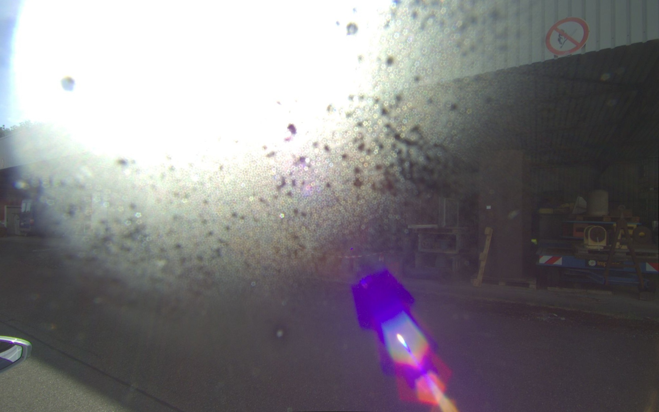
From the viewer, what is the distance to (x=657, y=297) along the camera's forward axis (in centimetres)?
573

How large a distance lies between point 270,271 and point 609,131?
13.7 metres

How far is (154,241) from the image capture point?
12.4 metres

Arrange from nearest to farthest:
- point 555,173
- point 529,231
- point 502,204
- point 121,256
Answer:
point 502,204 < point 529,231 < point 121,256 < point 555,173

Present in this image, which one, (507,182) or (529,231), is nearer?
(507,182)

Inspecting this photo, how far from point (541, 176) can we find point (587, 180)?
197 centimetres

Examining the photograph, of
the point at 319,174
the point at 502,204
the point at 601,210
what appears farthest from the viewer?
the point at 319,174

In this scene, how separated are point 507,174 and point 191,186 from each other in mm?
13229

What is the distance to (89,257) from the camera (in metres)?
10.9

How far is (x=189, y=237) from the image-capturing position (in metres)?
12.0

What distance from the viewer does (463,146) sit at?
621 inches

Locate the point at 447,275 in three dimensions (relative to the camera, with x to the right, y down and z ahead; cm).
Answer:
(254, 130, 726)

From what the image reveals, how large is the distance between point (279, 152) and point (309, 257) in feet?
36.4

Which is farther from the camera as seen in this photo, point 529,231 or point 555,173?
point 555,173

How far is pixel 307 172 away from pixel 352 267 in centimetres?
1580

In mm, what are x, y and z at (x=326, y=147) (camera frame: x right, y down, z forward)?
(-182, -3196, 17318)

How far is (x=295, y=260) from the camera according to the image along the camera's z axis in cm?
1074

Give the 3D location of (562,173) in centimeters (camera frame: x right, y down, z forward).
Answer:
(1192, -193, 1730)

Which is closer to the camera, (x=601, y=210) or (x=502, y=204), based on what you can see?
(x=502, y=204)

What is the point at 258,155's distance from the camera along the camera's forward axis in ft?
65.3

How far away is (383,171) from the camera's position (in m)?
21.8

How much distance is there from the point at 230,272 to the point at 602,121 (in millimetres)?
13393

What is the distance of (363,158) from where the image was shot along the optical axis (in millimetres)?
18934
